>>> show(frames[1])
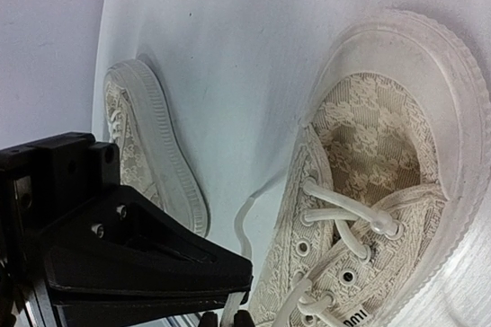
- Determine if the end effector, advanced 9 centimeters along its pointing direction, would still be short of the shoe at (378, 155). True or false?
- False.
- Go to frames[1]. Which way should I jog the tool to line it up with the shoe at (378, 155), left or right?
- Right.
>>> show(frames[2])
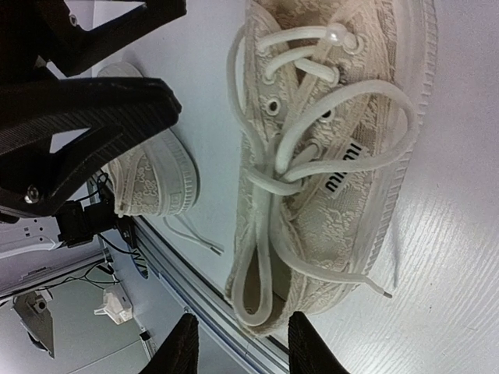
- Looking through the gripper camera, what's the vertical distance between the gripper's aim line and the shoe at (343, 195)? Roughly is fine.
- 4 centimeters up.
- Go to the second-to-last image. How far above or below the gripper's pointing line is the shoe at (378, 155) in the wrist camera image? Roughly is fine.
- 3 centimeters up.
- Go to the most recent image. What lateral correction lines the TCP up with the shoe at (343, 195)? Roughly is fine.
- 4 centimeters to the right.
